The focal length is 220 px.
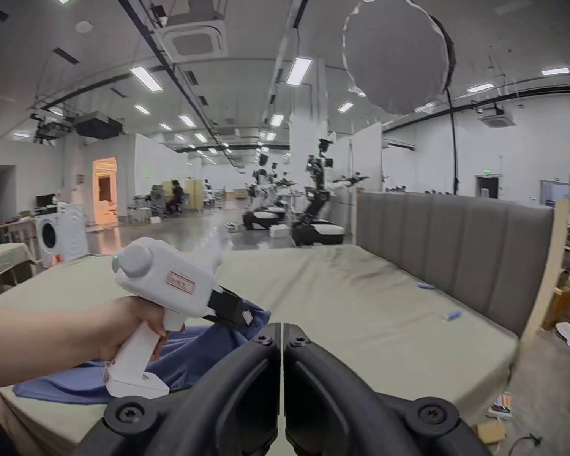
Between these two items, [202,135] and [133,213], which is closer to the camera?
[133,213]

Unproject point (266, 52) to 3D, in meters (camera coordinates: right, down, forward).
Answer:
(-0.566, -5.457, 5.304)

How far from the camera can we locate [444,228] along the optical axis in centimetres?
69.8

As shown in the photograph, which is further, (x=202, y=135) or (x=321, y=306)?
(x=202, y=135)

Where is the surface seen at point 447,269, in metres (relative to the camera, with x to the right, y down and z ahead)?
(0.629, 0.152, 0.674)

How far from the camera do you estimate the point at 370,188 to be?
3.03m

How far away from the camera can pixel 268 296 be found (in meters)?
0.68

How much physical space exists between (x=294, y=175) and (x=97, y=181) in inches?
281.58

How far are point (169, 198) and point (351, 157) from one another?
593.7cm

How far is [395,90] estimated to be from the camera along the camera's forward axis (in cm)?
112.3

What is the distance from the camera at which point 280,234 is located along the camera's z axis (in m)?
3.76

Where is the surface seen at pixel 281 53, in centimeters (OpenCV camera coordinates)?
(-6.7, -424.5, 415.6)

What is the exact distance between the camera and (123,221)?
19.837 ft

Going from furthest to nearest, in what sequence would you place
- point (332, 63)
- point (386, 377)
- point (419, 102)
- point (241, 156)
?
point (241, 156)
point (332, 63)
point (419, 102)
point (386, 377)

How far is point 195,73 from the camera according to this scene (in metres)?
6.04

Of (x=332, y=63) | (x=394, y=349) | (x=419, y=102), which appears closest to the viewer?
(x=394, y=349)

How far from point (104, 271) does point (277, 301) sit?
889 millimetres

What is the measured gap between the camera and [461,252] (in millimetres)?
616

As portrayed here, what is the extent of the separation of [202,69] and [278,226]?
6489 mm

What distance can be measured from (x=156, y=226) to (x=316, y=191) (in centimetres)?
459.6

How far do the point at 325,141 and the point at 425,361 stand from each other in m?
2.92

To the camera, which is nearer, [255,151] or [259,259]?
[259,259]

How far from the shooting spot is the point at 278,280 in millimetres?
818
